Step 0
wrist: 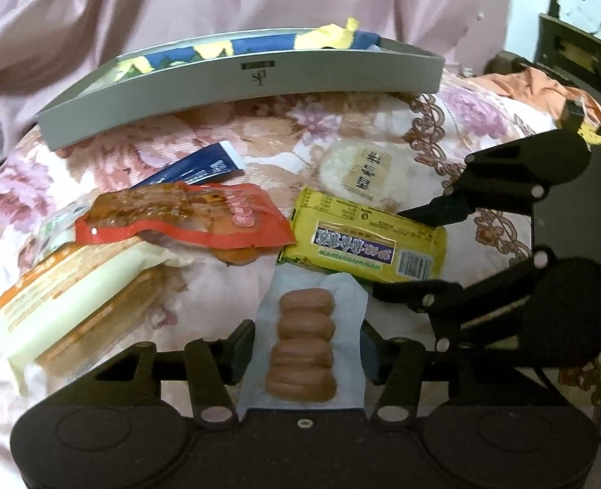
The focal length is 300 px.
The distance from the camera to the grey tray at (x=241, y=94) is 0.20 meters.
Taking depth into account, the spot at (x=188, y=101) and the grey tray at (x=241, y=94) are 0.04 meters apart.
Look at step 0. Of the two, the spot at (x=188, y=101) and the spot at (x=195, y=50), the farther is the spot at (x=195, y=50).
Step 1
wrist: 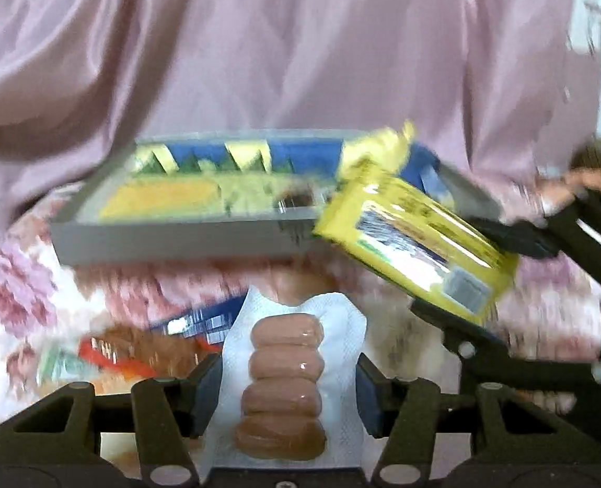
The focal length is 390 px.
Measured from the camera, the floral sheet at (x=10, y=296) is 0.28 meters away.
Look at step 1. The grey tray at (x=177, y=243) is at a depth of 0.26 meters.
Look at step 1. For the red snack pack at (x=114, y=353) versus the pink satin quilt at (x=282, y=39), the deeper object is the pink satin quilt.
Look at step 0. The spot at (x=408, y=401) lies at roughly 0.06 meters from the camera.
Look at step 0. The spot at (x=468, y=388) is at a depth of 0.06 meters.
